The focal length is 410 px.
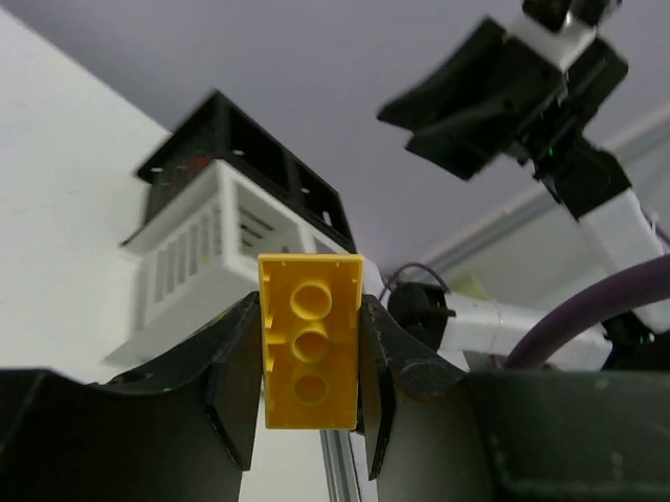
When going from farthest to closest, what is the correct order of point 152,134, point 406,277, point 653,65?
point 406,277, point 653,65, point 152,134

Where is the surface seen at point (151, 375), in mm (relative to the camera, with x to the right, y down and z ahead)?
(-31, 22, 73)

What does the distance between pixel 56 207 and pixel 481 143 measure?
13.32 inches

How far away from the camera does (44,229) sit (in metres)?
0.308

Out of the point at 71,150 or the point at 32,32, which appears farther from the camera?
the point at 32,32

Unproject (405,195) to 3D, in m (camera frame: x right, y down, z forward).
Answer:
(0.144, -0.110, 0.753)

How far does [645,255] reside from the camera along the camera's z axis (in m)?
0.425

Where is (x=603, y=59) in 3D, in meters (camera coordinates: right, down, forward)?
(0.234, -0.166, 0.343)

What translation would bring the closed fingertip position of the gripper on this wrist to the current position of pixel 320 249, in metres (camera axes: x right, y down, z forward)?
(0.000, -0.022, 0.235)

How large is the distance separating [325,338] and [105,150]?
385 mm

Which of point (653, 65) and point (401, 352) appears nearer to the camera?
point (401, 352)

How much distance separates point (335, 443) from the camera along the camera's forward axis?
0.447 meters

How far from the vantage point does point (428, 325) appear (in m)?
0.491

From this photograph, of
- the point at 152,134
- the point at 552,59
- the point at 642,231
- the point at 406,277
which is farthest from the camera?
the point at 406,277

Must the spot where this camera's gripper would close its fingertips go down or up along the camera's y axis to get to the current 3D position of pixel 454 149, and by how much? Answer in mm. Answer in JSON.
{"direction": "up", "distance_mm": 97}

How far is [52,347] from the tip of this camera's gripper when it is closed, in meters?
0.214

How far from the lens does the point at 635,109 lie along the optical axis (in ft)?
2.288

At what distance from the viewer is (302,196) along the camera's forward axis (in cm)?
39.9

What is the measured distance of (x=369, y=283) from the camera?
2.578 feet

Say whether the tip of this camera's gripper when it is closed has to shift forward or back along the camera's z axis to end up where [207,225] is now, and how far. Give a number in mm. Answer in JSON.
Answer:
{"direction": "forward", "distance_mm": 149}

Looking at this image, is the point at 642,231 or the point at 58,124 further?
the point at 642,231

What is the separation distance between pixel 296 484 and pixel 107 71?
52.8cm

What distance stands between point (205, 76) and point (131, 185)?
0.214 meters

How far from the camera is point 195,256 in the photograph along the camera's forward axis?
11.41 inches

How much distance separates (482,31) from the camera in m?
0.312

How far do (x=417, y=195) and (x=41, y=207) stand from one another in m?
0.593

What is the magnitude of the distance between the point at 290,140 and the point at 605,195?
421mm
